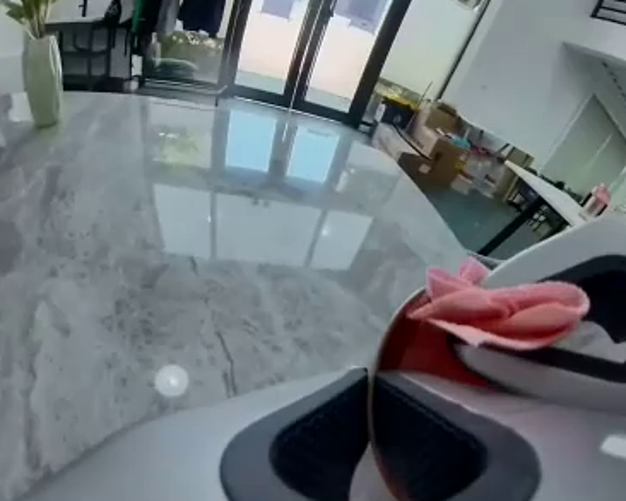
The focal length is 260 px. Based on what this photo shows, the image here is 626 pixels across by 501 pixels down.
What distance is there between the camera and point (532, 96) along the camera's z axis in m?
2.314

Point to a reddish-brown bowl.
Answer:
[416, 347]

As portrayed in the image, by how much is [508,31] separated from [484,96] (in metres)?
0.854

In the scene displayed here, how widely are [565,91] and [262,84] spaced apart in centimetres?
410.9

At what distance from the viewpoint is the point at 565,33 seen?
5.341ft

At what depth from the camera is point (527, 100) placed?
7.745 ft

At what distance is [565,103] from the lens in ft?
7.497

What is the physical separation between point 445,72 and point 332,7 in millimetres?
1536

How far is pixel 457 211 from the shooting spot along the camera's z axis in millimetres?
2241

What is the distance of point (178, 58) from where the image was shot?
2319mm

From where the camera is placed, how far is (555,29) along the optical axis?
5.398 ft

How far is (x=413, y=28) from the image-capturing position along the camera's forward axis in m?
2.151

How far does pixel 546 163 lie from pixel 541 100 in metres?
1.193

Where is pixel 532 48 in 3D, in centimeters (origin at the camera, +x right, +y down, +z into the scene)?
(252.9, -250.7, 188.9)

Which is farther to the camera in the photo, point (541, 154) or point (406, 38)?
point (541, 154)

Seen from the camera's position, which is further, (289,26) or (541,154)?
(541,154)

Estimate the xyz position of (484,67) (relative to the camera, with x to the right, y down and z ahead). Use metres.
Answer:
(1.912, -2.183, 2.177)
